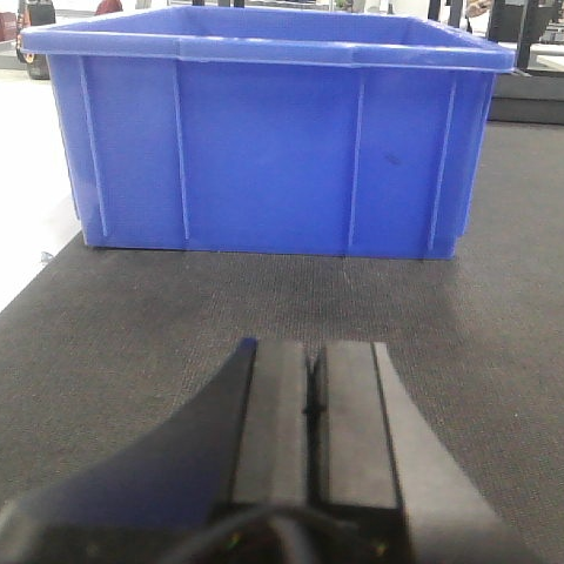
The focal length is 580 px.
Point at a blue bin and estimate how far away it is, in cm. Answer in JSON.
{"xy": [268, 154], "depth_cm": 45.2}
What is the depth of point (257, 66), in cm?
42.1
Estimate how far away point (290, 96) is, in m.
0.431
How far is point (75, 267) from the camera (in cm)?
45.8
